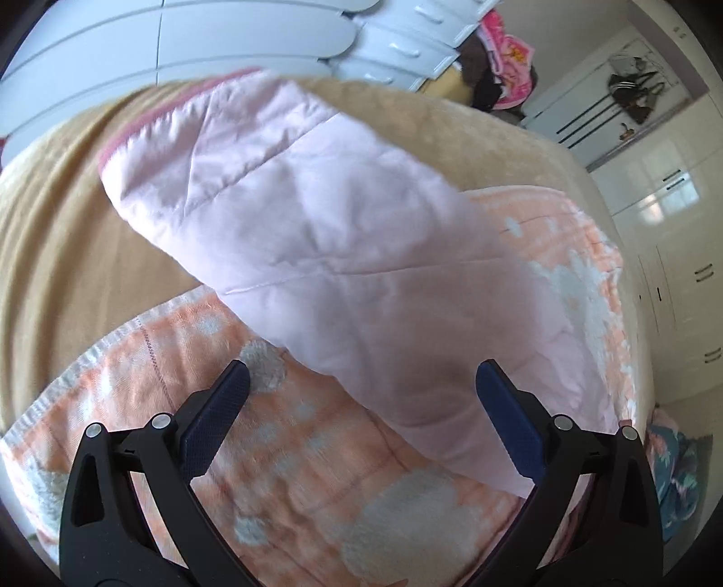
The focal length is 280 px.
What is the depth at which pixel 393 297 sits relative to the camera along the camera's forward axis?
12.5 cm

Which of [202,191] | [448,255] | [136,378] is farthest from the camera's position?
[448,255]

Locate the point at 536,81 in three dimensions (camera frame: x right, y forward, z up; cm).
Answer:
(124.8, 126.5, 147.1)

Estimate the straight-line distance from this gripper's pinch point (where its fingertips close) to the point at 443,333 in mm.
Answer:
42

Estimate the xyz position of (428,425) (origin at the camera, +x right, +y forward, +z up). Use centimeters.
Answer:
(3.2, 12.1, -6.7)

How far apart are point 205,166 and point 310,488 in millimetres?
164

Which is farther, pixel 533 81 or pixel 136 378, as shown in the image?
pixel 533 81

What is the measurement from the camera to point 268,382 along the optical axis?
0.381 ft

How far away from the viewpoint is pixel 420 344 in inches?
4.82

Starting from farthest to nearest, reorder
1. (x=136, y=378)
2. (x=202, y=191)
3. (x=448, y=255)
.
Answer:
(x=448, y=255) > (x=202, y=191) > (x=136, y=378)

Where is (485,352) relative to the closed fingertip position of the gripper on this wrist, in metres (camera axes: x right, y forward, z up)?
(0.070, 0.013, -0.002)

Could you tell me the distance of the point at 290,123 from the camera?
148 millimetres

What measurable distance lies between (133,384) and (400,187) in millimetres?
170

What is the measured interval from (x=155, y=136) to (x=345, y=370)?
15.1 centimetres

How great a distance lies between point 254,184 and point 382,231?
0.07m

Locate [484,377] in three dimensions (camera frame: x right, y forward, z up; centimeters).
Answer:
(4.9, 9.9, -3.6)

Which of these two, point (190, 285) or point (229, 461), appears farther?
point (190, 285)

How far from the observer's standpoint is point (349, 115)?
0.22 meters

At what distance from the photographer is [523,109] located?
7.352 ft

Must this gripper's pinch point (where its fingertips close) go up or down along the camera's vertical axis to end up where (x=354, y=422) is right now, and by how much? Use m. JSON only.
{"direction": "down", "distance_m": 0.033}

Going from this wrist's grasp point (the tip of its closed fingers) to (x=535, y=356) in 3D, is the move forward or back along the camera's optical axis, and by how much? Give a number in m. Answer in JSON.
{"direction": "forward", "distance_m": 0.037}

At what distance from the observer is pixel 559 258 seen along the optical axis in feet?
1.00

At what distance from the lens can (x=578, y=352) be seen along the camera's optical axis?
0.20 m

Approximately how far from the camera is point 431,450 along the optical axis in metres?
0.12

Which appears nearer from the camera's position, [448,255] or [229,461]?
[229,461]

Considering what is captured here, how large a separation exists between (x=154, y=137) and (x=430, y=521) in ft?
0.90
